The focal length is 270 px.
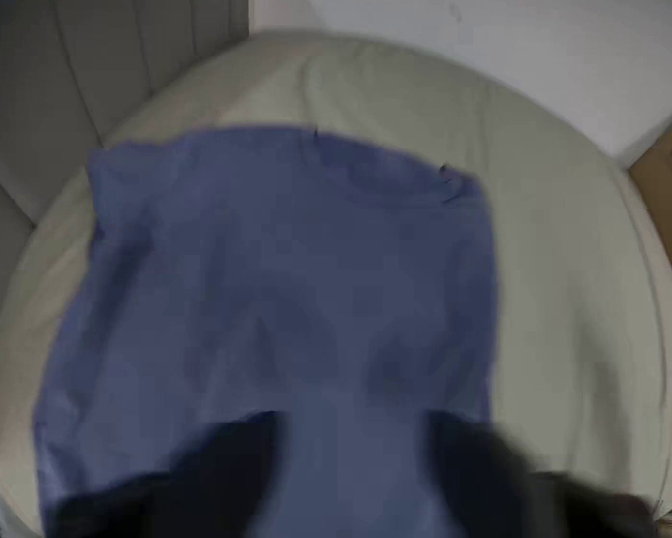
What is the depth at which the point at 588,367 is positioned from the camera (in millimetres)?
195

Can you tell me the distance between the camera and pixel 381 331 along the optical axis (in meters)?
0.191

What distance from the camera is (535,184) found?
12.44 inches

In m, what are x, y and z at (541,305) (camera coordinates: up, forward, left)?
(-0.031, 0.221, -0.206)

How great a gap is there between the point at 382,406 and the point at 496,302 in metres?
0.139

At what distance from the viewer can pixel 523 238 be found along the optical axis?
0.258 m

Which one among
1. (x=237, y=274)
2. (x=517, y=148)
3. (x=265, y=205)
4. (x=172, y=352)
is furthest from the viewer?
(x=517, y=148)

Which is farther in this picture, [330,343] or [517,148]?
[517,148]

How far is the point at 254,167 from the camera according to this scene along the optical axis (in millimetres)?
254

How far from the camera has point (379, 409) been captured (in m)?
0.164

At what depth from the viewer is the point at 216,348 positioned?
0.171 meters

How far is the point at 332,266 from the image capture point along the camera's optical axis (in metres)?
0.211

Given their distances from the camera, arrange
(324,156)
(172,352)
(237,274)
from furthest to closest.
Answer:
(324,156)
(237,274)
(172,352)

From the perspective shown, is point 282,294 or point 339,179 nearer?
point 282,294

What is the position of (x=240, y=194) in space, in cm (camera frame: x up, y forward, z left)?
(6.9, 23.5, 8.7)

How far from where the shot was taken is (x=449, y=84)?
43.3 cm

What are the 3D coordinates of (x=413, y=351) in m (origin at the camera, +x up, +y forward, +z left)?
(-0.060, 0.186, -0.057)

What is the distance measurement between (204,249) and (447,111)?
40.0cm

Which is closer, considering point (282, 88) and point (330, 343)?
point (330, 343)

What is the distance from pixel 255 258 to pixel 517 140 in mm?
462

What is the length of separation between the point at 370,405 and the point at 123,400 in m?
0.182

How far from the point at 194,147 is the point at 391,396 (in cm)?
31.5

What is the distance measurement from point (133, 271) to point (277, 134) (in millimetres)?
204
